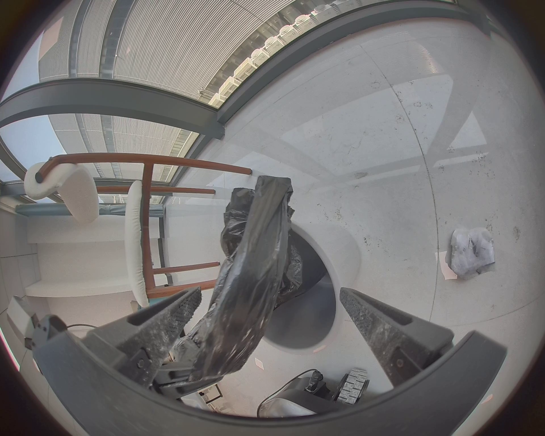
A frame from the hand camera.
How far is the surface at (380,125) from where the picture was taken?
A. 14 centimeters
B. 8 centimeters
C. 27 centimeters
C. 27 centimeters
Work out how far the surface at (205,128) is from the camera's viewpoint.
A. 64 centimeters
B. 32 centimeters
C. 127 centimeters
A. 64 centimeters
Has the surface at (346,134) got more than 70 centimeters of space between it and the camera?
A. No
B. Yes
A. No
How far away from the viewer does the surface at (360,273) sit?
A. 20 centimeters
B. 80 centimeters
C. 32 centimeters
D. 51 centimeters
C. 32 centimeters
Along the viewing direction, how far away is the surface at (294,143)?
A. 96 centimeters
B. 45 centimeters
B. 45 centimeters
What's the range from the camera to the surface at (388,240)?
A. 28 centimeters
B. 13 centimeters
A. 28 centimeters
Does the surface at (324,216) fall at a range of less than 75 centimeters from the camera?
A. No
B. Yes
B. Yes
